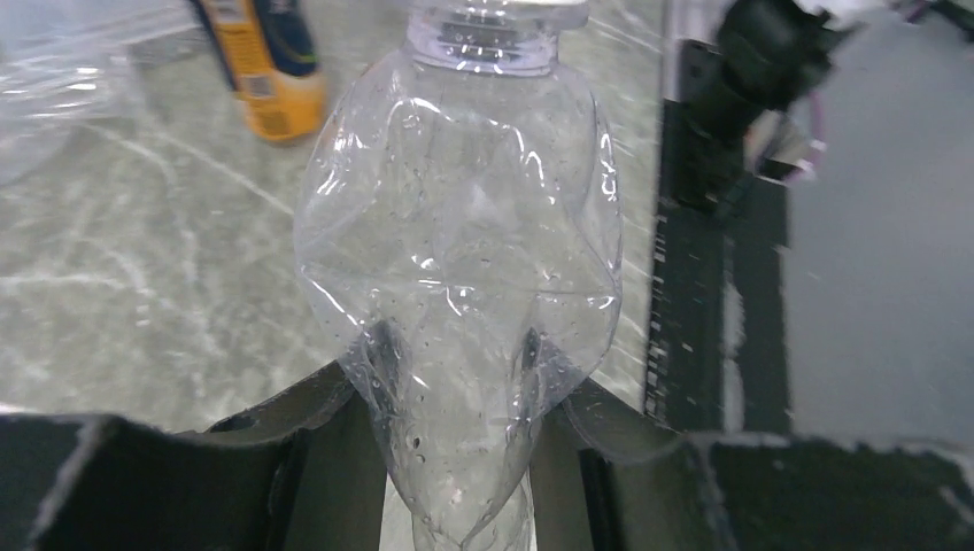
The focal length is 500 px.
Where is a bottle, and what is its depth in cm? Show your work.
Position in the image: (259, 33)
Edges: (226, 77), (310, 38)
Apparent span = sqrt((310 - 226)**2 + (77 - 38)**2) = 93 px
True span ~ 6.2 cm
Distance from the camera = focal length * true span / apparent span = 500 * 6.2 / 93 = 33.3 cm
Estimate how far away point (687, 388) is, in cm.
37.9
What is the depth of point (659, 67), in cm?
50.4
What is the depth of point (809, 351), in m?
0.41
